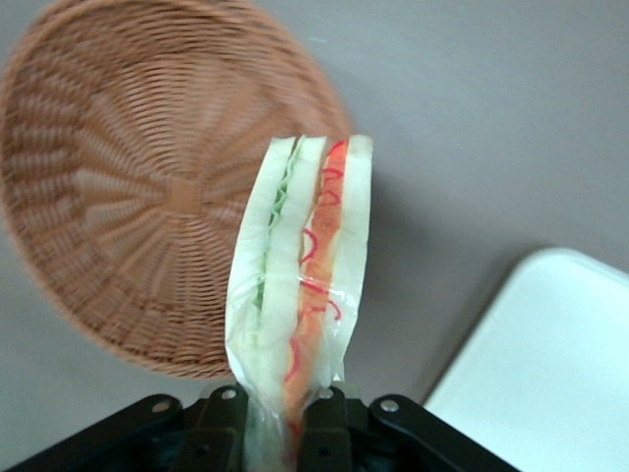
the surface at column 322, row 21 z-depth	28 centimetres
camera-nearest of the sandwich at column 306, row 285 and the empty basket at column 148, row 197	The sandwich
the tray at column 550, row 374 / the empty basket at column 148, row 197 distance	37 centimetres
